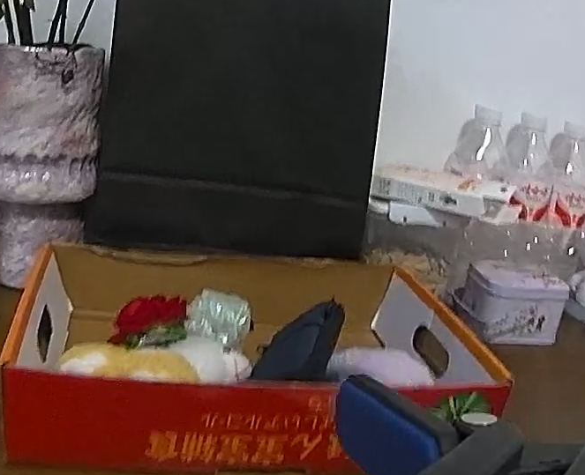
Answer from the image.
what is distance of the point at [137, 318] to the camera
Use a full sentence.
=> In camera coordinates, the point at [137, 318] has a depth of 42.1 centimeters.
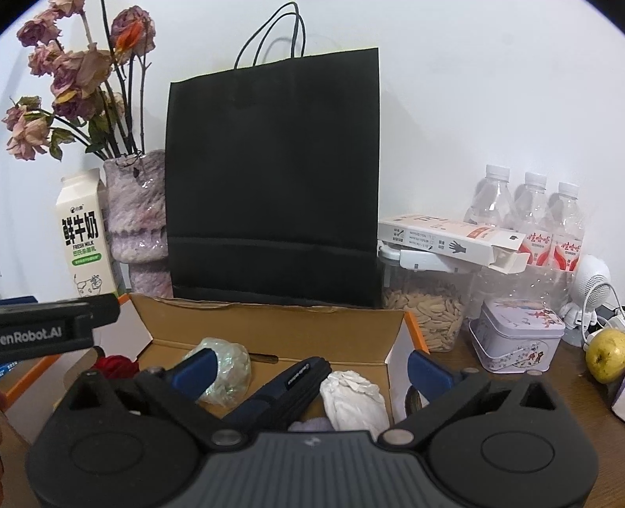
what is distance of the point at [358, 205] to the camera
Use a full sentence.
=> In camera coordinates, the point at [358, 205] has a depth of 26.6 centimeters.
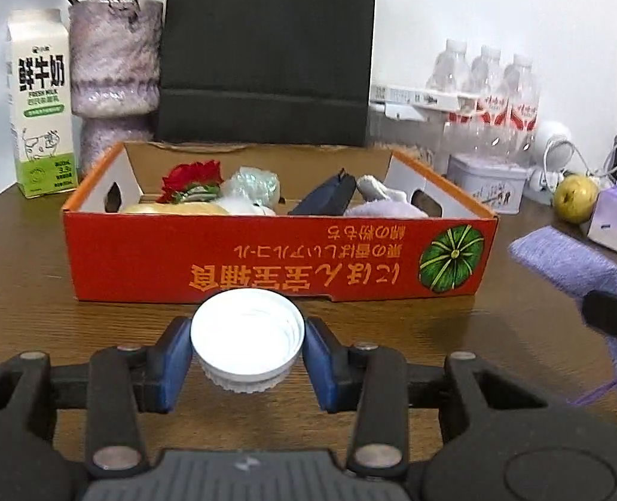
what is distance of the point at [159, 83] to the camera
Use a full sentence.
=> In camera coordinates, the point at [159, 83] has a depth of 49.8 centimeters.
